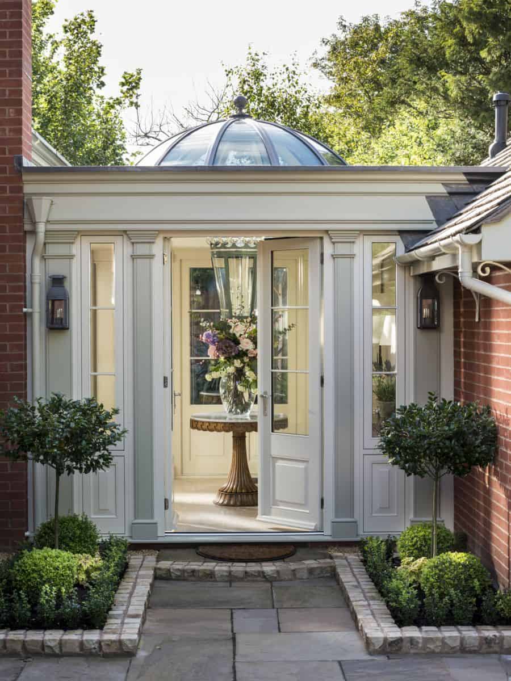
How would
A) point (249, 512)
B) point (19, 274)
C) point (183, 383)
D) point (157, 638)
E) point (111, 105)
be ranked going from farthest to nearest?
point (111, 105)
point (183, 383)
point (249, 512)
point (19, 274)
point (157, 638)

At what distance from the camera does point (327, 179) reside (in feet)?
21.4

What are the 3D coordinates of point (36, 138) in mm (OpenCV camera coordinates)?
(-1898, -1751, 7336)

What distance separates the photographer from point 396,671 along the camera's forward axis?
454 centimetres

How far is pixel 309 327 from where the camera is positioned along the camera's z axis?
22.2 ft

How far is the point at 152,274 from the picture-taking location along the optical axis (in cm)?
660

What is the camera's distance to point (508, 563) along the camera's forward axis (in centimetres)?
526

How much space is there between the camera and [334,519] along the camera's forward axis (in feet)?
21.8

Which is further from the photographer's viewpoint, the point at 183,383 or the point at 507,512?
the point at 183,383

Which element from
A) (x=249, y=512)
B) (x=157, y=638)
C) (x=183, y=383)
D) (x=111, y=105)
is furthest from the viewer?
(x=111, y=105)

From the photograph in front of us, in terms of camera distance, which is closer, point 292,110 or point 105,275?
point 105,275

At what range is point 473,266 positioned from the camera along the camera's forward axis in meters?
5.57

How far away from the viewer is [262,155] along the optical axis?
25.2 ft

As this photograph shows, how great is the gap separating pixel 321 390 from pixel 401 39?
803 inches

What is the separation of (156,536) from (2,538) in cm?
119

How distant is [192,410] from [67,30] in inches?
657

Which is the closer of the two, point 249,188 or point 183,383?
point 249,188

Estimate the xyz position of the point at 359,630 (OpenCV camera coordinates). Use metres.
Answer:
(0.62, 1.74, 5.09)

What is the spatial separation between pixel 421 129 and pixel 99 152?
8.40m

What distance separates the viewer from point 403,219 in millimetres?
6605

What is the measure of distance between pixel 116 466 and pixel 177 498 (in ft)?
6.28

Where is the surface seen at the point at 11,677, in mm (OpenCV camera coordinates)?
(-1286, 1772, 4461)

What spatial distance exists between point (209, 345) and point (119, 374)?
8.72ft
